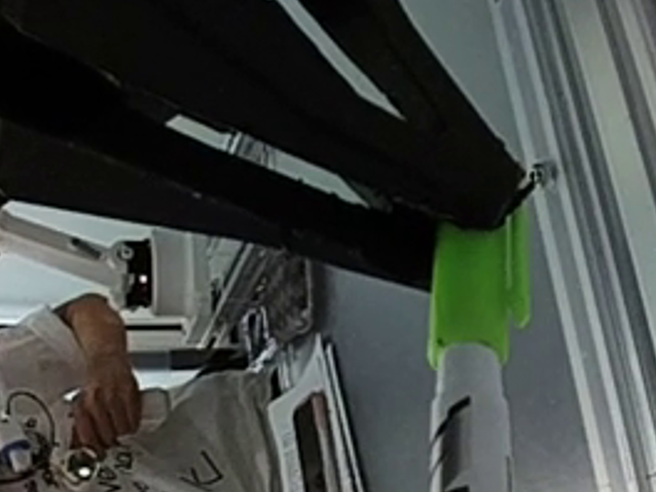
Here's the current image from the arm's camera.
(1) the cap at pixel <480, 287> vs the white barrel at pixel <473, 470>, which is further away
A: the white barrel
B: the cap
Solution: B
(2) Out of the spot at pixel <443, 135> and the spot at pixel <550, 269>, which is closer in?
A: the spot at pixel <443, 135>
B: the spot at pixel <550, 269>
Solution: A
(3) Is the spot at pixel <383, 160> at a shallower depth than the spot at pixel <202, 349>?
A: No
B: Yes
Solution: B
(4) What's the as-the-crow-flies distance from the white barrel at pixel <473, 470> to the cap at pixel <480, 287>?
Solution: 1.3 inches.
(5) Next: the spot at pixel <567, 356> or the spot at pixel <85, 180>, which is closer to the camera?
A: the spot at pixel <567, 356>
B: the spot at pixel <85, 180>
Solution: B
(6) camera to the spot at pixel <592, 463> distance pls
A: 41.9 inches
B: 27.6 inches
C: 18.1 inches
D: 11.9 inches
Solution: D
